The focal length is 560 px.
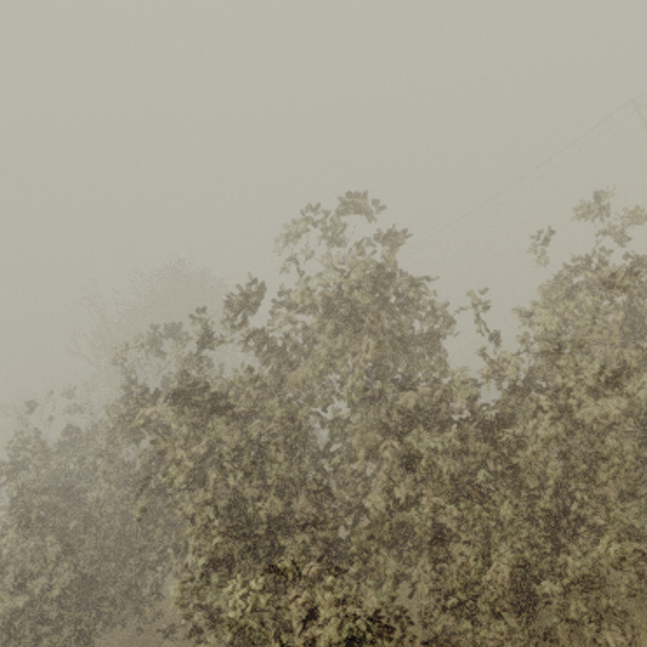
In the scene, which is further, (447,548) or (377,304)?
(377,304)

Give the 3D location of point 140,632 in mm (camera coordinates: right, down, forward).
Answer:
(-4614, 7732, 13828)

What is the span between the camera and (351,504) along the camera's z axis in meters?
10.2

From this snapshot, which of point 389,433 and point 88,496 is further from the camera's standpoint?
point 88,496

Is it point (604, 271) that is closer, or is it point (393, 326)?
point (604, 271)

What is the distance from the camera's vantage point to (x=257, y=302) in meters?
9.30

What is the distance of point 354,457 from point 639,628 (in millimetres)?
4559

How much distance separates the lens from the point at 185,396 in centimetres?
853

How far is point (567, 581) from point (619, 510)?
1.17m

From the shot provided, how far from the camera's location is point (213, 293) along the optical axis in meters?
33.1

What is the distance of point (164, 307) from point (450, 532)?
2786 centimetres

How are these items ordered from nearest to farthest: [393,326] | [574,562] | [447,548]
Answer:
[574,562]
[447,548]
[393,326]

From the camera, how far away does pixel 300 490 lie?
961cm

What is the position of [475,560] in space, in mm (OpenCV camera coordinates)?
(1933, 3072, 7344)

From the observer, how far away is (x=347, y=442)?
31.6 feet

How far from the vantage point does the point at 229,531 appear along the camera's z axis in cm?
795

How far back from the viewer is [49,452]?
15.4 metres

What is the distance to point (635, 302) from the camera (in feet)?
29.5

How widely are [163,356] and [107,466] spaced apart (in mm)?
2889

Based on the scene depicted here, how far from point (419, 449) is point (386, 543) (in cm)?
217

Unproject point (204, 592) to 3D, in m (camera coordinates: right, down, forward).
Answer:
(-1.67, 3.73, 7.71)

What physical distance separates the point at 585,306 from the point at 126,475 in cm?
1046

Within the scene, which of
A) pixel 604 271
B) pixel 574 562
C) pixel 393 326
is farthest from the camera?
pixel 393 326
